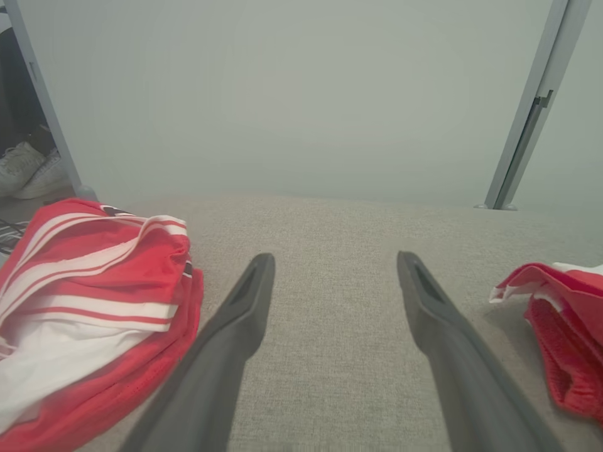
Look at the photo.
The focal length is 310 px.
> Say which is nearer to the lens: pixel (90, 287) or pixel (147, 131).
pixel (90, 287)
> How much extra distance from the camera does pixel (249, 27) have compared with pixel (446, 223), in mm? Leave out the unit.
205
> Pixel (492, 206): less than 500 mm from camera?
No
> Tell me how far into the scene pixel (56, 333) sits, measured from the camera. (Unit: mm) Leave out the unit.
213
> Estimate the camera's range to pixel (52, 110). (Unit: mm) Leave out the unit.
702
